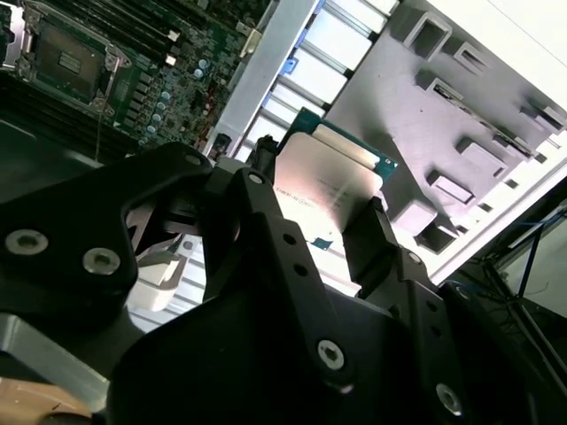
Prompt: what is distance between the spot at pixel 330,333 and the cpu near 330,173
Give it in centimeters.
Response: Approx. 8.7 cm

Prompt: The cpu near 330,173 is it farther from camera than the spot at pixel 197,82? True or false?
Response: False

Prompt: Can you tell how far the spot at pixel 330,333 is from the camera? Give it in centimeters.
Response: Approx. 6.8 cm

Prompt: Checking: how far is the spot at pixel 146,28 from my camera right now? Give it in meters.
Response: Approx. 0.312 m

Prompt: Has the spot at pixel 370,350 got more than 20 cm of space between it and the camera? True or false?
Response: False

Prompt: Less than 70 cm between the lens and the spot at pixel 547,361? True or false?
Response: False

